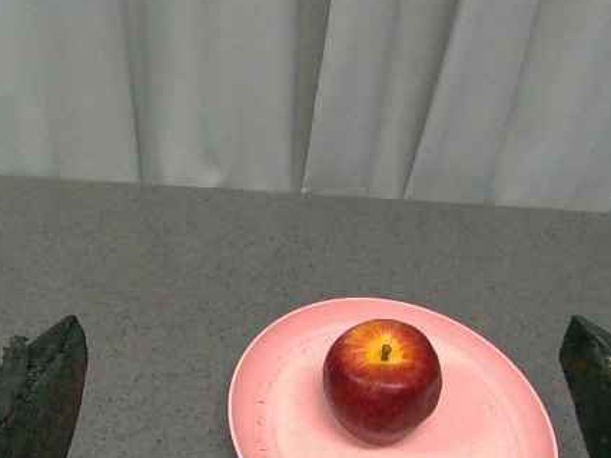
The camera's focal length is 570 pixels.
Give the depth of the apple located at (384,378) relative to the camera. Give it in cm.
36.6 centimetres
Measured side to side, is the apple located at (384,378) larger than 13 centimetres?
No
